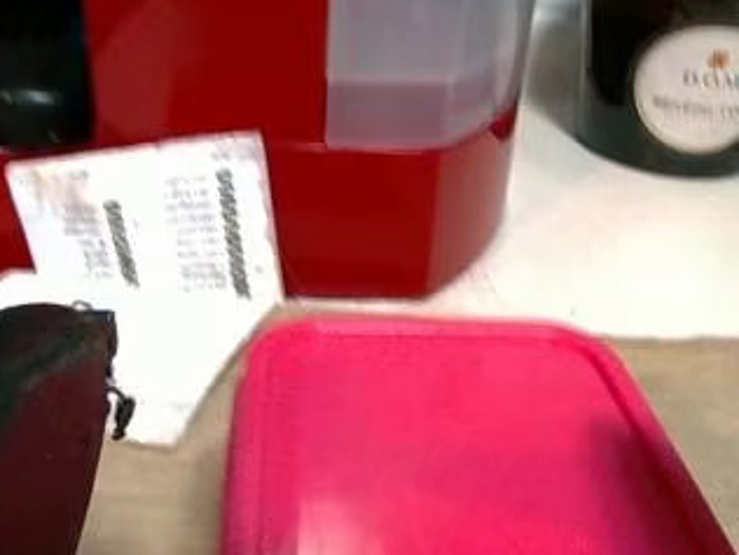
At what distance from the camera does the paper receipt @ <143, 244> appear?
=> 24.5 cm, roughly.
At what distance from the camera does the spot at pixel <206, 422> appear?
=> 22.8 cm, roughly.
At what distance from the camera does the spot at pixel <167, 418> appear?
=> 22.4 cm, roughly.
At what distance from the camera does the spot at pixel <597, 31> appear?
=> 36.5 cm, roughly.
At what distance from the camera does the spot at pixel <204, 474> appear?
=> 21.4 cm, roughly.
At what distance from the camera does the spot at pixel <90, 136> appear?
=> 25.8 cm, roughly.
